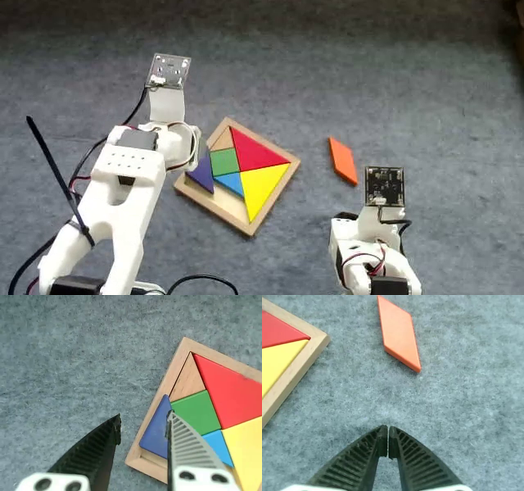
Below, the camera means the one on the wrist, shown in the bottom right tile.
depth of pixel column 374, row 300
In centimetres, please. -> 17.5 centimetres
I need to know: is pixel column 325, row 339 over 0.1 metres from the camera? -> Yes
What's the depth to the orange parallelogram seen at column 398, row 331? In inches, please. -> 6.1 inches
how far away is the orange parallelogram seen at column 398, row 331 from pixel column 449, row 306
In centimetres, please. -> 5.4 centimetres
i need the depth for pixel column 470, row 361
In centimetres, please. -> 15.4 centimetres
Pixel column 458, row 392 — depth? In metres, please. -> 0.148 metres
